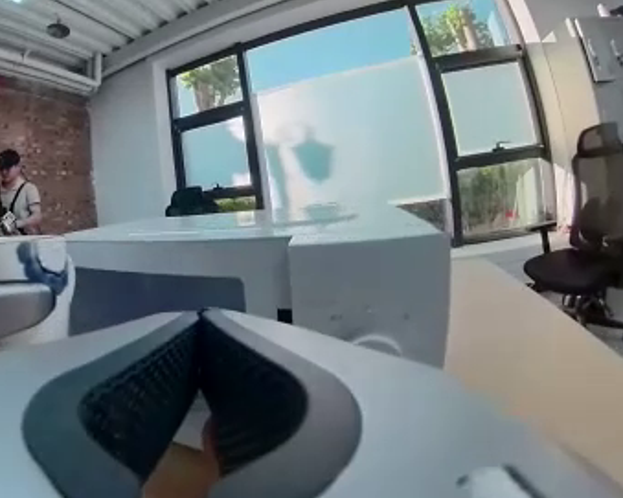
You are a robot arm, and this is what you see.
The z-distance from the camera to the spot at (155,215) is 2521 millimeters.
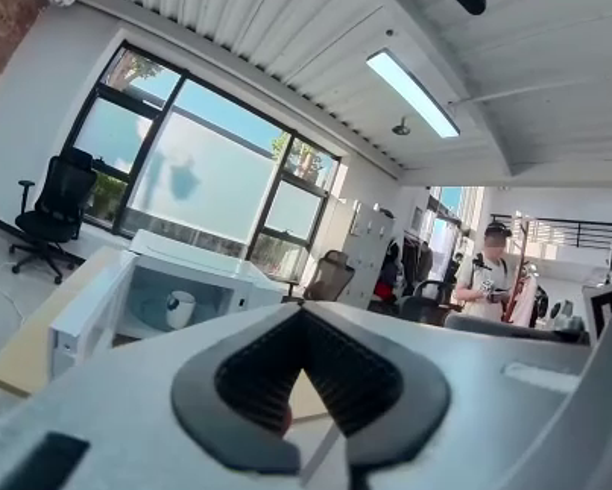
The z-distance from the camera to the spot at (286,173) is 3155 millimeters.
